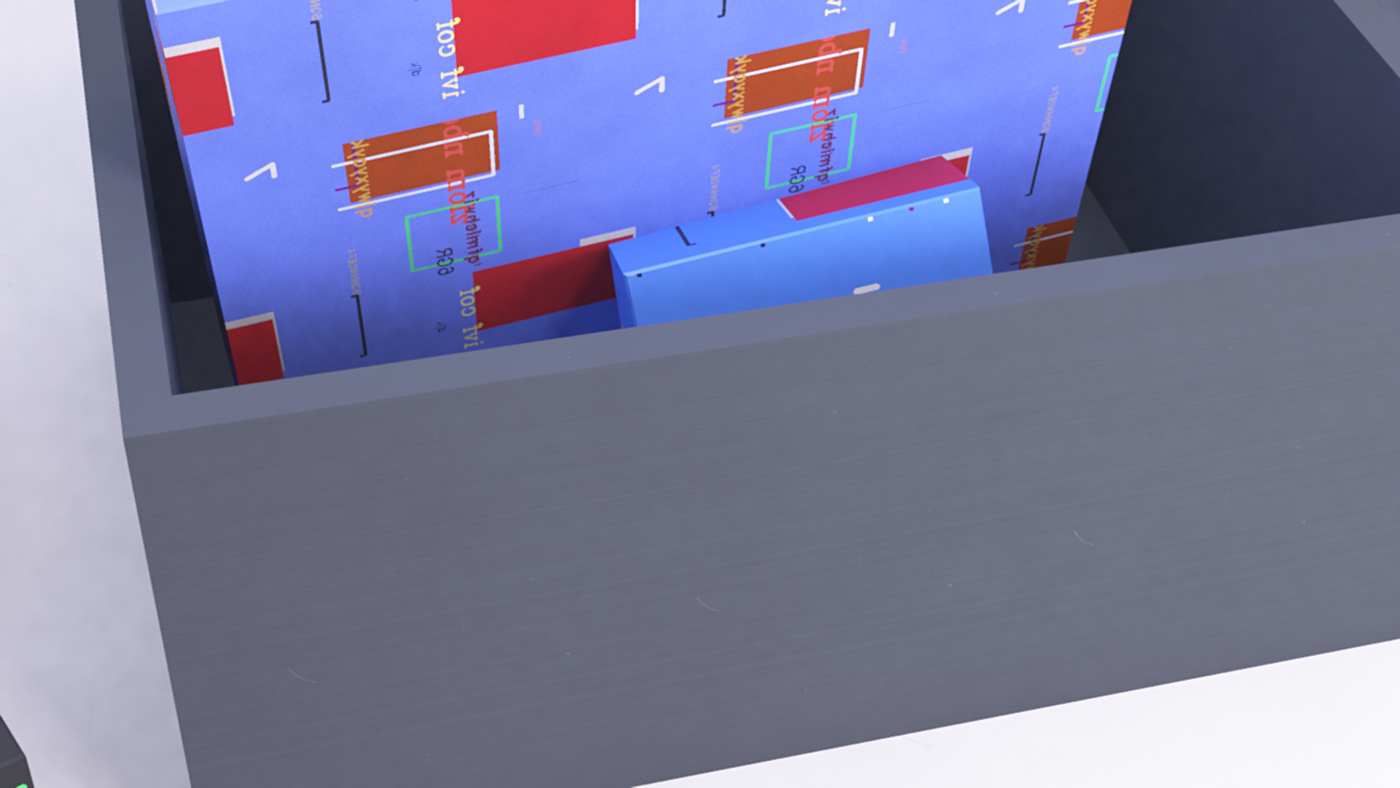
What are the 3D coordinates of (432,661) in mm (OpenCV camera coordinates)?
(-72, 72, 598)

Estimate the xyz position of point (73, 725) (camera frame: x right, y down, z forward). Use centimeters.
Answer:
(-18.8, 10.0, 66.9)

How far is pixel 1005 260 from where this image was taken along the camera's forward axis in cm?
72.3

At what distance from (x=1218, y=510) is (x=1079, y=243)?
0.746ft

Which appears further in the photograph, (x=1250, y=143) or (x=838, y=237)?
(x=1250, y=143)

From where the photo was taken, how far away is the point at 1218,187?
30.25 inches

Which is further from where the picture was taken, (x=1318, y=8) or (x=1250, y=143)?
(x=1250, y=143)

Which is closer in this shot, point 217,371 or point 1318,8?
point 1318,8

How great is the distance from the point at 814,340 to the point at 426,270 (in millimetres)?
133

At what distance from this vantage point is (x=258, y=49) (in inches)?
21.50

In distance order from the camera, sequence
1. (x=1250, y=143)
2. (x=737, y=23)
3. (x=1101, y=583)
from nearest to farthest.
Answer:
1. (x=737, y=23)
2. (x=1101, y=583)
3. (x=1250, y=143)

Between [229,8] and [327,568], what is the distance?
0.463 feet

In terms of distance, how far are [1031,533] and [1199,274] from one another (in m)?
0.095

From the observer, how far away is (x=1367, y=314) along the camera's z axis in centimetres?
60.3

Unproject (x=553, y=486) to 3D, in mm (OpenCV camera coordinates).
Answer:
(-37, 23, 566)

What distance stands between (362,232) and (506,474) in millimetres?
94

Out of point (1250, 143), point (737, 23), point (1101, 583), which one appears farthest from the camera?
point (1250, 143)

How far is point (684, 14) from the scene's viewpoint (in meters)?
0.585

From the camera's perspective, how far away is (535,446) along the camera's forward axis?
21.83 inches

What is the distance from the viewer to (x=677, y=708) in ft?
2.099

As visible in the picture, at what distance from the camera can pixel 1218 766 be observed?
673mm

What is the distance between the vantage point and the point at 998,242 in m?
0.714

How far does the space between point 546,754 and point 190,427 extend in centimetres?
16.9
